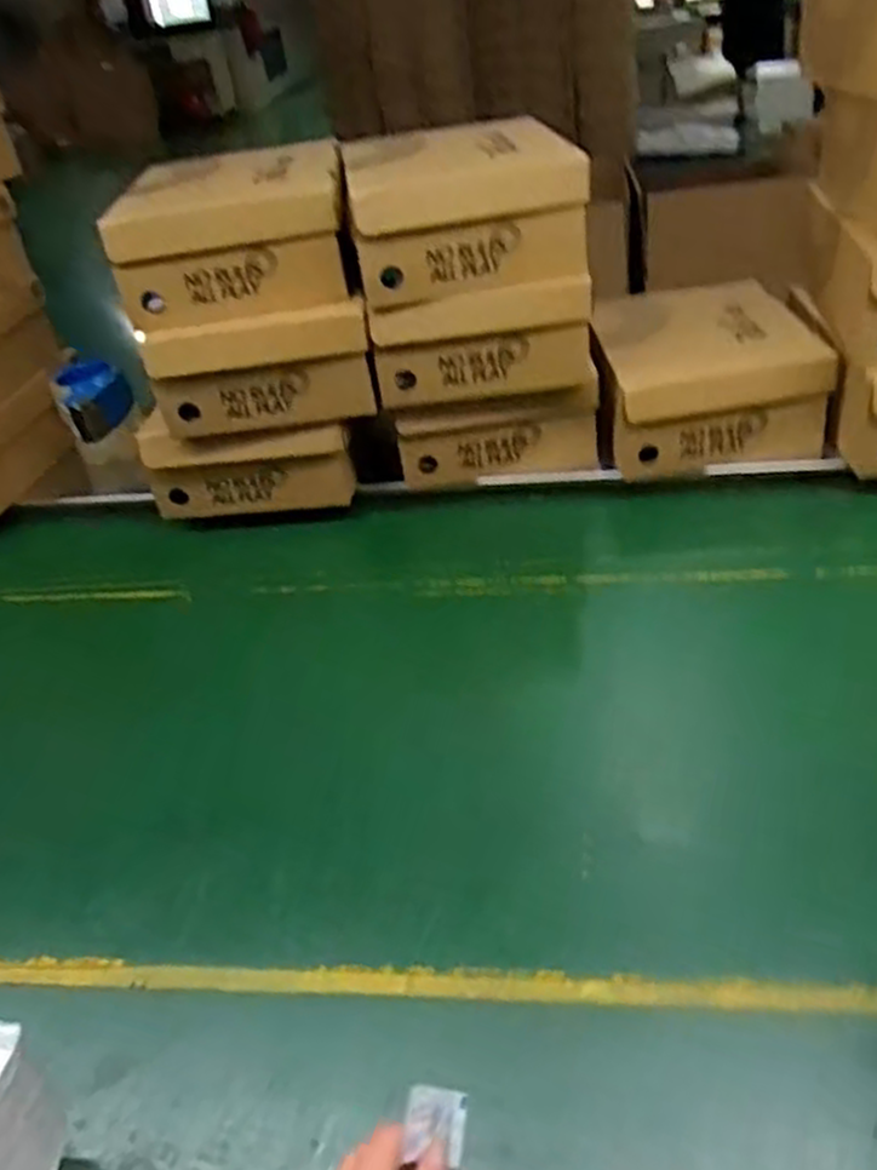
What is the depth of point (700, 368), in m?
1.140
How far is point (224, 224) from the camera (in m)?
1.024
